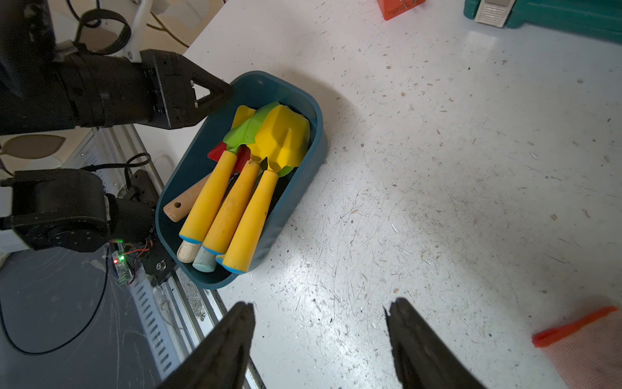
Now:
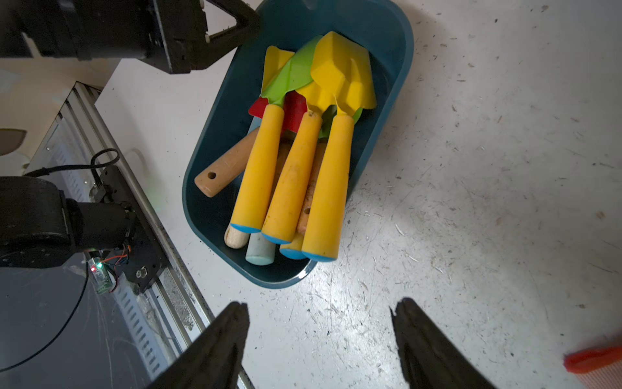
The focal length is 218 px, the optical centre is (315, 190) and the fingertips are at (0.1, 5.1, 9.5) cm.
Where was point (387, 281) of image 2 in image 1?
[384, 273]
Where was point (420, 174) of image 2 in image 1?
[412, 183]
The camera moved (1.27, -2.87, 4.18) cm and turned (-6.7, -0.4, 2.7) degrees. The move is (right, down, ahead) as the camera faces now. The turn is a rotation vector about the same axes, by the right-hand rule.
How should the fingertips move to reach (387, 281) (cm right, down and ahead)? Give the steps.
Same point in image 1: (384, 273)
Lens distortion: small
With the camera's turn undone = (384, 273) rotated by (6.7, 0.4, -2.7) degrees = (386, 242)
Parallax in y = 242 − 281 = -39 px
Pixels from centre = 242 − 190 = 52 px
Depth = (focal length × move down − pixels from centre × move ahead) / parallax = (218 × (-2.87) − 52 × 4.18) / (-39) = (-625.66 − 217.36) / (-39) = -843.02 / (-39) = 21.6 cm
Right of the camera ≈ 7.1 cm
Down from the camera ≈ 8.5 cm
From the fingertips = (right, down, depth) − fingertips = (7.1, 8.5, 21.6) − (0.1, 5.1, 9.5) = (7.0, 3.4, 12.1) cm
Would the fingertips close on that exact spot? no
